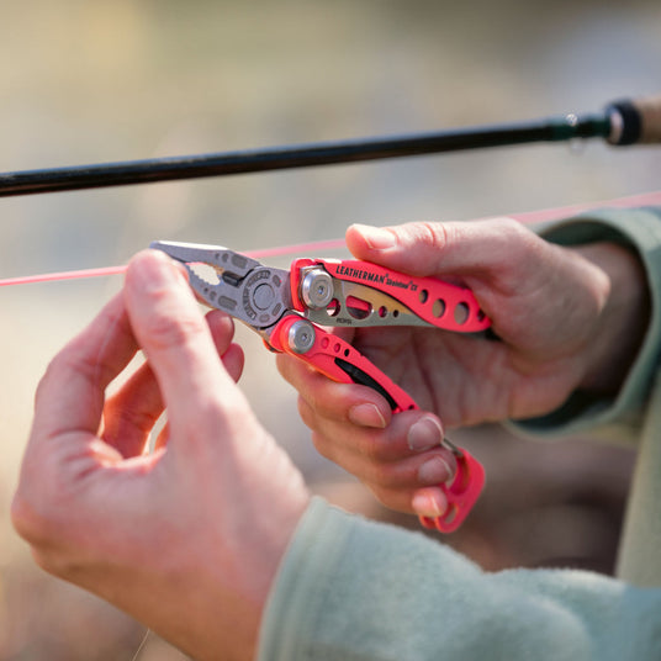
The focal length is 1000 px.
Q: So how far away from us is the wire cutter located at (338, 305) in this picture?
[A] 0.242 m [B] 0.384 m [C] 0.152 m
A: [B]
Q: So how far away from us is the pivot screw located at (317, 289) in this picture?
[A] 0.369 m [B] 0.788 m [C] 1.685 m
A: [A]
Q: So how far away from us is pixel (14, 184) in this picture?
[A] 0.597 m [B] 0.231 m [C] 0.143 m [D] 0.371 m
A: [D]
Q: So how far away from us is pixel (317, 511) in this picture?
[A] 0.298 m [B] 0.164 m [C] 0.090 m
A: [A]
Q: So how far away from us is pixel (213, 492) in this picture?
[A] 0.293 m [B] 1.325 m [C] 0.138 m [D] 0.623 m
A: [A]
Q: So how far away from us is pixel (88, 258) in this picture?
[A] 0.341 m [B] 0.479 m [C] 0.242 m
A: [B]
